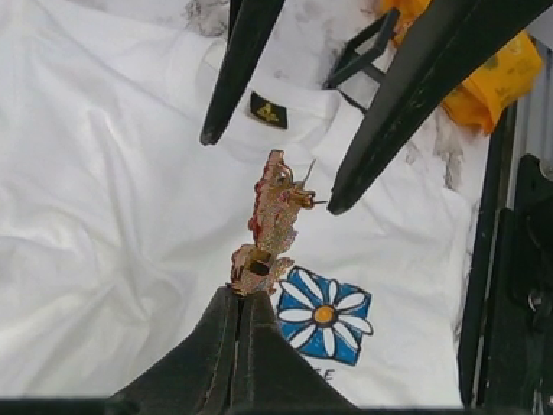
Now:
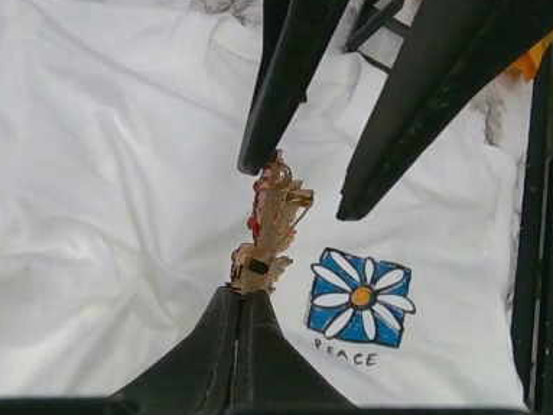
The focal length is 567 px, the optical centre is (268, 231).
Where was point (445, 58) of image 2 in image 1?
moved
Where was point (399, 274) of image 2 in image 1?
[359, 297]
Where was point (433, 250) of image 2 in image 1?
[392, 279]
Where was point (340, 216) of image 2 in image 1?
moved
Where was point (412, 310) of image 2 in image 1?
[369, 331]
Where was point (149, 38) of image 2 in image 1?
[145, 50]
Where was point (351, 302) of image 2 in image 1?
[314, 319]
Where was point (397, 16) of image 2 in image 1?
[376, 63]
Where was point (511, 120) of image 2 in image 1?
[469, 169]
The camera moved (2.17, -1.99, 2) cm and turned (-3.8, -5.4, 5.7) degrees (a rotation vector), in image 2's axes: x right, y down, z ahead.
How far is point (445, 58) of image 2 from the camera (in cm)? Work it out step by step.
Match in image 1: it moved, so can't triangulate
Depth by eye ~ 10.2 cm
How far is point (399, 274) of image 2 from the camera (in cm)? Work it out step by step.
Match in image 1: (359, 297)
Lens distortion: small
Without the rotation = (359, 297) rotated by (3.8, 5.4, -5.7) degrees = (419, 248)
Disparity in y = 248 - 274 = -26 px
Pixels from centre = 248 - 231 = 17 px
Depth = (focal length * move down - pixels from centre * move ahead) / disparity = (567 * (-1.99) - 17 * 2) / (-26) = (-1128.33 - 34) / (-26) = -1162.33 / (-26) = 44.7 cm
